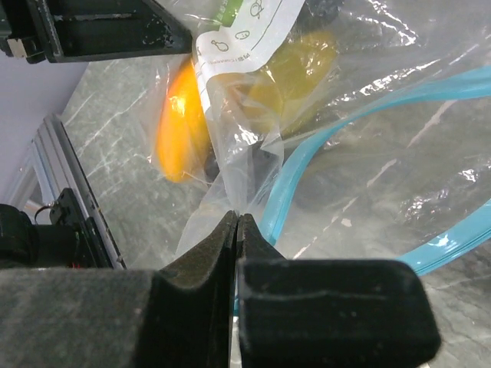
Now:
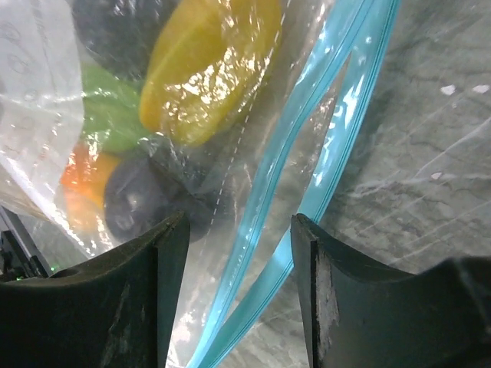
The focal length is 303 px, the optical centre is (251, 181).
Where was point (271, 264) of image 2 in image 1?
hidden
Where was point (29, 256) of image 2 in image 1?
[87, 216]
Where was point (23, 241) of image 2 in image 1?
[84, 202]
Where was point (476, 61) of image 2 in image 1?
out of view
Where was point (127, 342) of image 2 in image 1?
on the gripper
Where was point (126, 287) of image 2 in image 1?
on the gripper
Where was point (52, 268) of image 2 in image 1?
[112, 232]
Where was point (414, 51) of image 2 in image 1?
out of view
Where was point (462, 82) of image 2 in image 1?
out of view
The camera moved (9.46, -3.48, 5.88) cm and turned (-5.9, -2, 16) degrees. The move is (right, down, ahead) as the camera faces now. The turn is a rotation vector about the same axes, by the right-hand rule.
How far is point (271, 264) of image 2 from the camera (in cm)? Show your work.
Same point in image 1: hidden, so can't triangulate
Depth by eye: about 16.2 cm
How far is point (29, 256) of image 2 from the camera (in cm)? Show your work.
Same point in image 1: (87, 216)
Lens distortion: small
Without the rotation = (87, 216) rotated by (5.9, 2, -16) degrees = (114, 226)
Parallax in x = 114 - 29 = 85 px
Pixels from centre = 114 - 251 = -137 px
Depth = (focal length * move right - pixels from centre * move ahead) / parallax = (303 * 9.46 - (-137) * 5.88) / 85 = (2866.38 - (-805.56)) / 85 = 3671.94 / 85 = 43.2 cm
